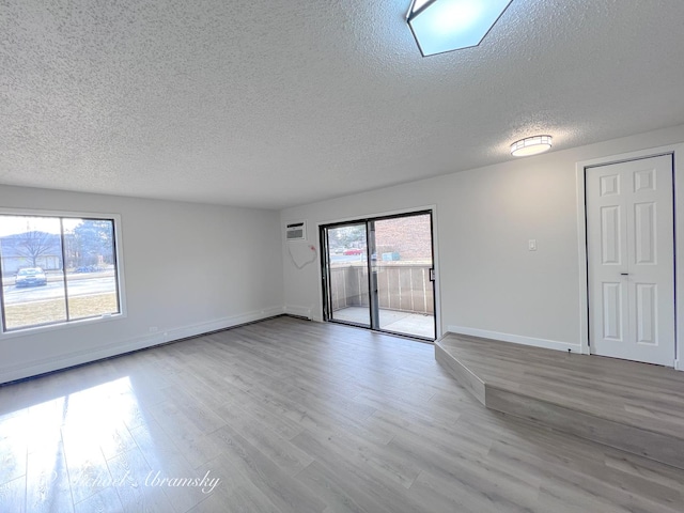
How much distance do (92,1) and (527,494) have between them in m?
3.11

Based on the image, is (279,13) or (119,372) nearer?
(279,13)

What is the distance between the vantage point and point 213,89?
1616 mm

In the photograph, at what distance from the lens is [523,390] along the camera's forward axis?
232cm

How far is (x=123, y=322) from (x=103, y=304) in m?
0.38

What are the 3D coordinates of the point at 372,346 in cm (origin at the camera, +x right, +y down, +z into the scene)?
(45, 132, 404)

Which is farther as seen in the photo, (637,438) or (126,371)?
(126,371)

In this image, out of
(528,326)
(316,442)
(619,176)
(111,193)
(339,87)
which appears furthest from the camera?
(111,193)

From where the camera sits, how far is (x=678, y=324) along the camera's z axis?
2.53 metres

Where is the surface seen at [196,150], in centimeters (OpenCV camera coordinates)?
(-134, -98, 253)

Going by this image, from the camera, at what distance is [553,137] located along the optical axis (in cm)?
262

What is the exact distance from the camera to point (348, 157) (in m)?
2.94

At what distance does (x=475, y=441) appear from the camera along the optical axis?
2.03 m

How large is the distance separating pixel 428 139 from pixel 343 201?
2593mm

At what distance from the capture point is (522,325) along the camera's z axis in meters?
3.30

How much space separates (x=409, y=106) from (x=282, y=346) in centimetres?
365

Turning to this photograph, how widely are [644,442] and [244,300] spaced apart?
560 cm

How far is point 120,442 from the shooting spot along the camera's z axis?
7.11 feet

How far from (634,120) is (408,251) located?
2.75 meters

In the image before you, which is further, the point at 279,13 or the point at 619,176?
the point at 619,176

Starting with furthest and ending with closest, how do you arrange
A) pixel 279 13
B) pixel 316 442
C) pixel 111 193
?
pixel 111 193
pixel 316 442
pixel 279 13

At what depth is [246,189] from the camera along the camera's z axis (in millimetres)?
4145

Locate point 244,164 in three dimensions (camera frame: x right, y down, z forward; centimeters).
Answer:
(-106, -100, 297)
